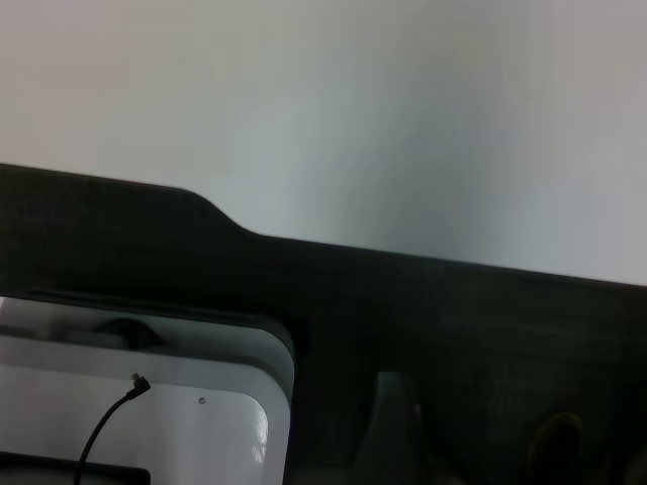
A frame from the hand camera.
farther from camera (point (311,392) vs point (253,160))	Point (311,392)
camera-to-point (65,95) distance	43.1 cm
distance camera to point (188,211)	126.3 cm
